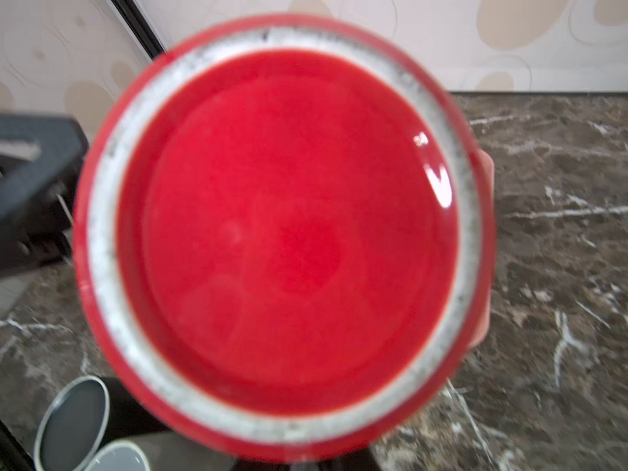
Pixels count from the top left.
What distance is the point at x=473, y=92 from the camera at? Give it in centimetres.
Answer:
46.9 centimetres
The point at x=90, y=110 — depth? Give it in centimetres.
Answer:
58.1 centimetres
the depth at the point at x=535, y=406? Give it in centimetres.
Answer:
25.1 centimetres
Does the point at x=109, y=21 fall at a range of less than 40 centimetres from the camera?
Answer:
no
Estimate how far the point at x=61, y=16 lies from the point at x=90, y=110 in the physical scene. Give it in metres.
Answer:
0.162 metres
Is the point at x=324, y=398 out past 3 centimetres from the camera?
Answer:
yes
